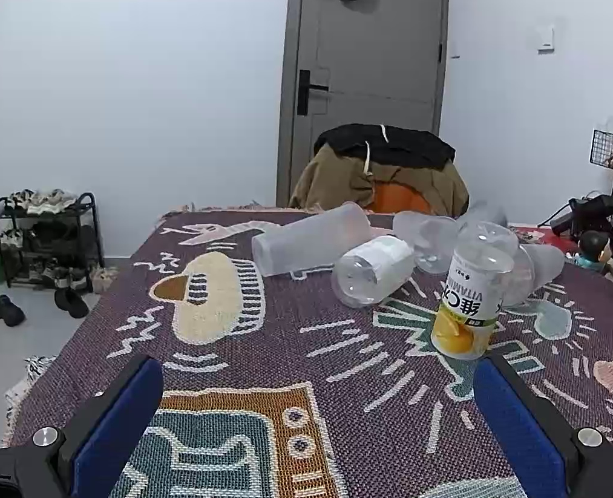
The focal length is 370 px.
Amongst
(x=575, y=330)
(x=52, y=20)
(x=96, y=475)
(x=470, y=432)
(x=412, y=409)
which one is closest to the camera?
(x=96, y=475)

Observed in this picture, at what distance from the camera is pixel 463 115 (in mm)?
1715

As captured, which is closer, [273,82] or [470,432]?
[470,432]

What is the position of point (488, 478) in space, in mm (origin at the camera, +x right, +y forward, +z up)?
(131, 209, -167)

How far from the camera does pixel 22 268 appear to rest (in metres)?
1.746

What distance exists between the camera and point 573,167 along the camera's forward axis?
100.9 centimetres

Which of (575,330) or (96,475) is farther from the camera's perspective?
(575,330)

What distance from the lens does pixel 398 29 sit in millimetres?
1733

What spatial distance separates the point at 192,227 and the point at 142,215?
147.0 cm

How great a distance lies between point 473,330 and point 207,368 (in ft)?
0.825

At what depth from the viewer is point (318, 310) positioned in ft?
1.399

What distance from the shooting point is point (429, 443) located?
0.811 ft

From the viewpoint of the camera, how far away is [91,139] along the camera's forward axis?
5.648ft

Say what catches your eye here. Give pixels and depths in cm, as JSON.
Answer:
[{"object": "shoe rack", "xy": [47, 239], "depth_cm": 166.8}, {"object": "purple woven tablecloth", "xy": [253, 409], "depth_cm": 27.5}, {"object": "yellow label", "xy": [472, 300], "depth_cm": 31.8}]

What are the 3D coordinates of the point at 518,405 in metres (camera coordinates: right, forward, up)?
(0.055, 0.079, -0.041)

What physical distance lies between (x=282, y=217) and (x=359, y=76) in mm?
1412

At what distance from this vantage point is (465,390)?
0.301m

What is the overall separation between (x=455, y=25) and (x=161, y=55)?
5.153 feet
